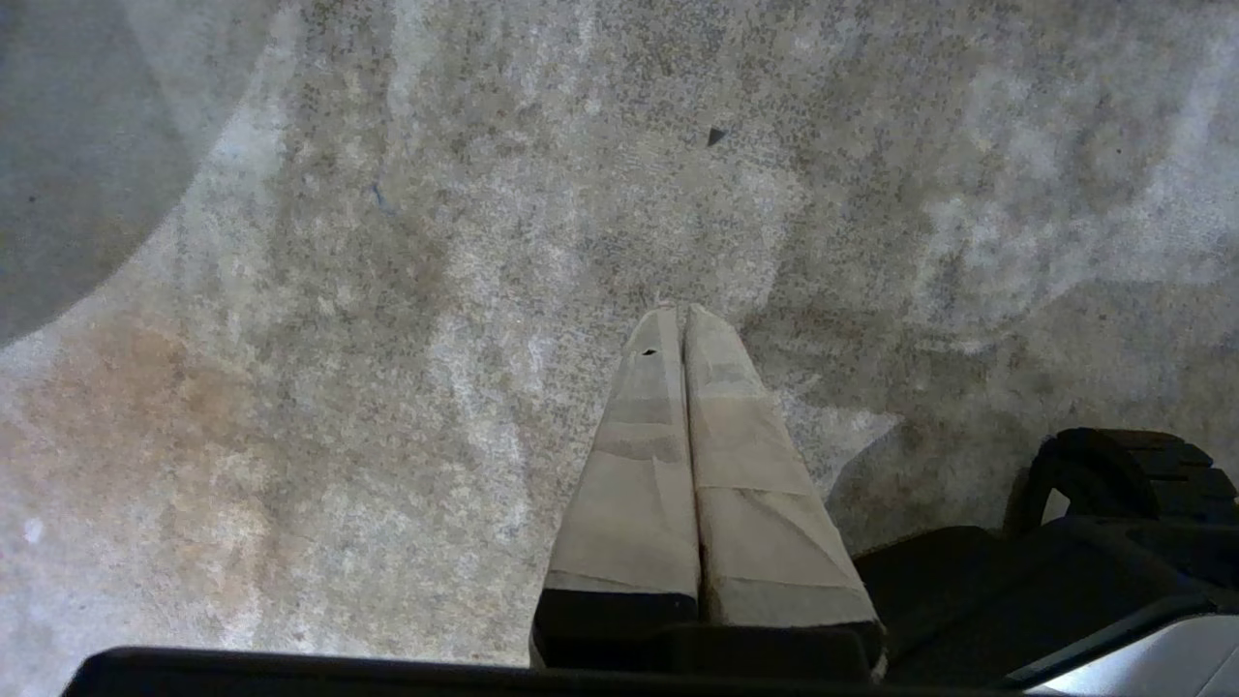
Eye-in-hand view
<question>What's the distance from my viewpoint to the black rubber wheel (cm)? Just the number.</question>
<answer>42.4</answer>
